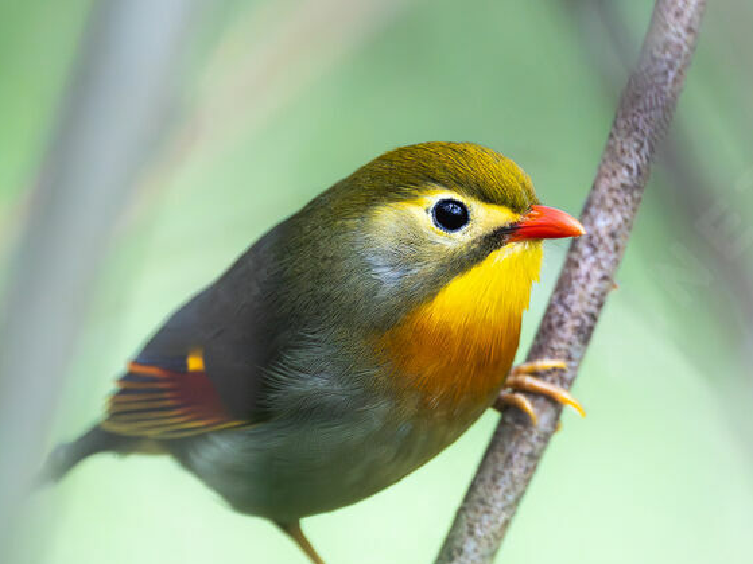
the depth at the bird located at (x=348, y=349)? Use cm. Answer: 24.8 cm
